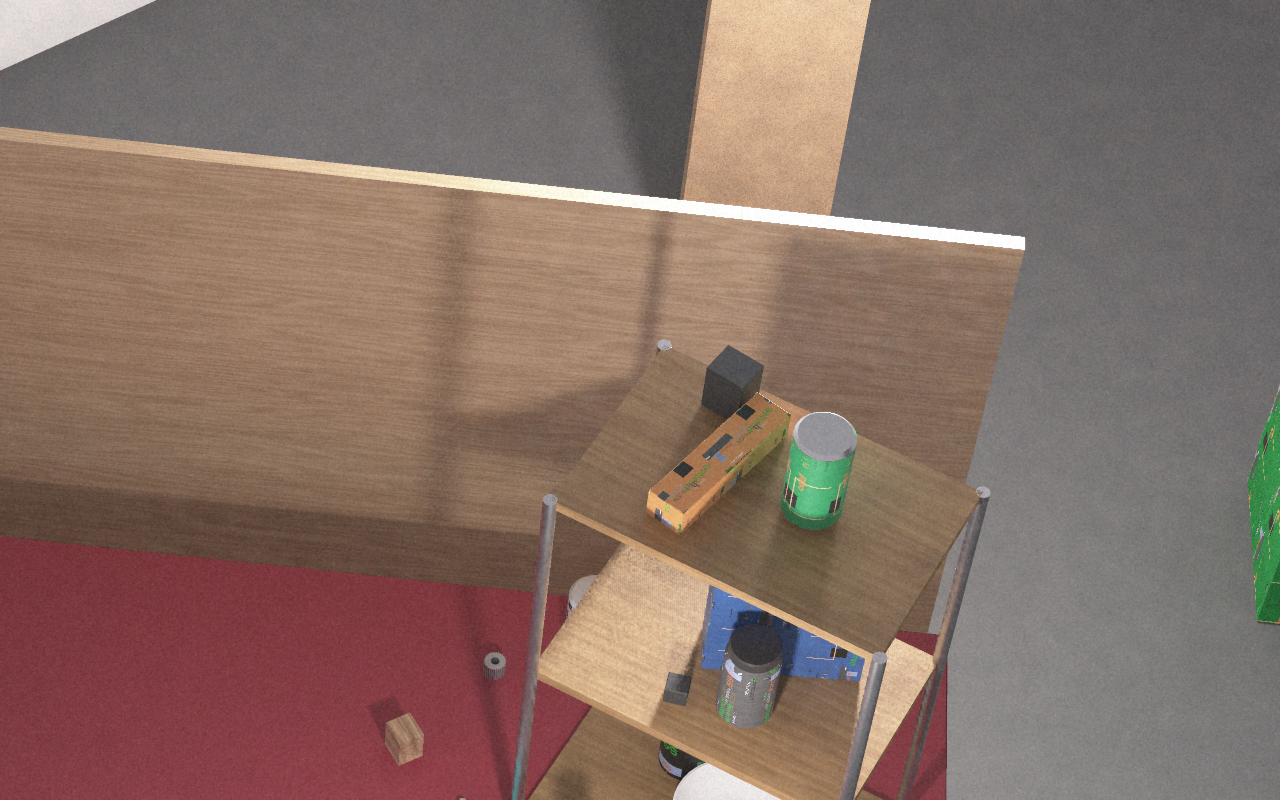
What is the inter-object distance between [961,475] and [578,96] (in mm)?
1862

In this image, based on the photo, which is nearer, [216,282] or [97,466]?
[216,282]

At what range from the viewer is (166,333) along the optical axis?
4.306m

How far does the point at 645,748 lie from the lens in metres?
4.193

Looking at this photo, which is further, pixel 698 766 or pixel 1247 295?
pixel 1247 295

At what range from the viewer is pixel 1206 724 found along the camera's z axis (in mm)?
5333

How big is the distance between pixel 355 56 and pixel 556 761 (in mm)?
2232

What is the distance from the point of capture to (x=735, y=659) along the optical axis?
377.3 cm

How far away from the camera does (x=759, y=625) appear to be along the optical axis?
149.66 inches

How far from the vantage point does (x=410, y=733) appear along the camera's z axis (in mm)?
4138

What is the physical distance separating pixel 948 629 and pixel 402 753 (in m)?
0.696

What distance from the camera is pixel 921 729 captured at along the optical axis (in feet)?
13.233

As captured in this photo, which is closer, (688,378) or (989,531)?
(688,378)

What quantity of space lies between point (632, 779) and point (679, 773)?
0.187ft

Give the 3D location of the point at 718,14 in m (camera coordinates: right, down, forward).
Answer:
(0.120, -0.587, 5.326)

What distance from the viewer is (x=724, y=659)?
3.798 metres

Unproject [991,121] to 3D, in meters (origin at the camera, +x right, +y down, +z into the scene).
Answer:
(0.618, -0.490, 6.145)
